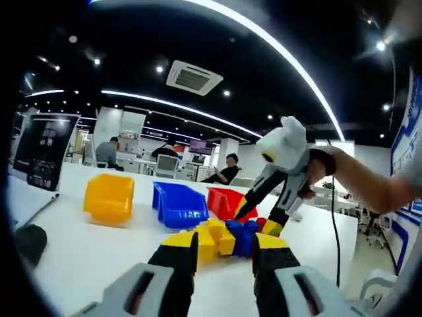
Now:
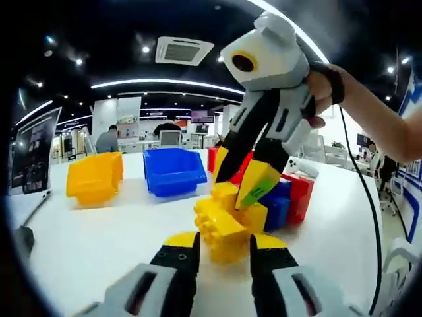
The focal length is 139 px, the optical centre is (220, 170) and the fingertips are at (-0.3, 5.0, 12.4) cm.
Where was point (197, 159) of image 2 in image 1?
[202, 200]
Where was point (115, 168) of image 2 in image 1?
[129, 193]
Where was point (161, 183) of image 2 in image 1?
[172, 217]
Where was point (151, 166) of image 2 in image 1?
[165, 201]
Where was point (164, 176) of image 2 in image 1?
[175, 212]
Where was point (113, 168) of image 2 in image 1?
[128, 194]
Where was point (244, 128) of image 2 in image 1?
[258, 190]
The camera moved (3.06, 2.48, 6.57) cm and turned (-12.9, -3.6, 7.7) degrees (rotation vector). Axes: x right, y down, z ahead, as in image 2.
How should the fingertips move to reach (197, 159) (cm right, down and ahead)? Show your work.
In image 1: (202, 200)
Lens distortion: small
With the camera's turn undone = (202, 200) rotated by (12.9, 3.6, -7.7) degrees = (213, 170)
Parallax in x = 213 - 197 = 16 px
Pixels from centre = 213 - 220 = -7 px
Depth = (focal length × move right - pixels from centre × move ahead) / parallax = (139 × 3.06 - (-7) × 6.57) / 16 = (425.34 - (-45.99)) / 16 = 471.33 / 16 = 29.5 cm
Right of the camera ≈ -5.0 cm
Down from the camera ≈ -2.4 cm
Offset = (right, down, depth) - fingertips = (-5.0, -2.4, 29.5) - (-0.3, 5.0, 12.4) = (-4.7, -7.4, 17.1) cm
If I closed now, would that point be between the fingertips? no
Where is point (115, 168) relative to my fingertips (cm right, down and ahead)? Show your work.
In image 1: (129, 193)
Lens distortion: too large to triangulate
Depth by eye ≈ 23.3 cm
Right of the camera ≈ -22.4 cm
Down from the camera ≈ -0.6 cm
Offset = (right, down, depth) - fingertips = (-22.4, -0.6, 23.3) - (-0.3, 5.0, 12.4) = (-22.1, -5.6, 10.9) cm
If I closed now, would that point be between the fingertips? no
